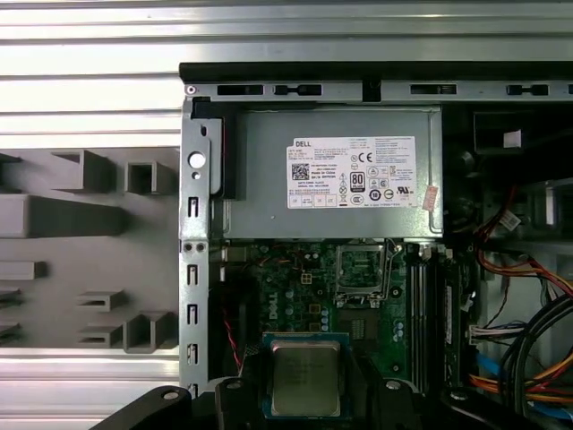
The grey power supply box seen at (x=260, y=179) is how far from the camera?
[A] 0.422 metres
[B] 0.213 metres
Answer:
[B]
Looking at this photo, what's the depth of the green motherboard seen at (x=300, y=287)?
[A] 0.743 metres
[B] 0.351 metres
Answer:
[B]
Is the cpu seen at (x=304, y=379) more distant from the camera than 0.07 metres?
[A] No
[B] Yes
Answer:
[B]
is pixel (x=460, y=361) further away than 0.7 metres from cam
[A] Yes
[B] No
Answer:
[B]
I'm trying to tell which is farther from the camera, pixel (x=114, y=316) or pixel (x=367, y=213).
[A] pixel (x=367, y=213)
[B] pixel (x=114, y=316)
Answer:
[B]
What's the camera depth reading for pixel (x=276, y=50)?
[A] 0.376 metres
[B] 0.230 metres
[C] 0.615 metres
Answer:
[A]
